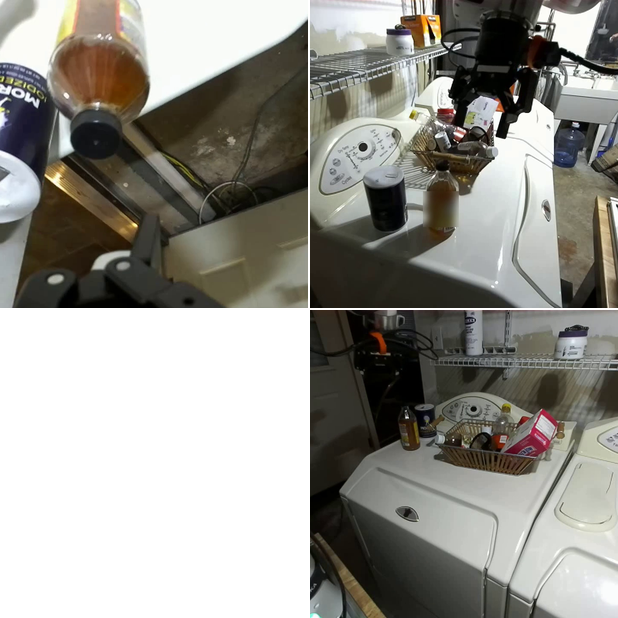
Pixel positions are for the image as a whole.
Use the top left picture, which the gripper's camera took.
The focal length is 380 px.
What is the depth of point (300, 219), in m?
1.520
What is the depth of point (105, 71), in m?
0.226
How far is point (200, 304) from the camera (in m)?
0.091
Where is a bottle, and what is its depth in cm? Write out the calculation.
Position in the image: (98, 77)
Edges: (48, 75), (148, 75)
Apparent size = 148 − 48 = 100 px
True size ≈ 6.1 cm
Depth = focal length × true size / apparent size = 380 × 6.1 / 100 = 23.2 cm
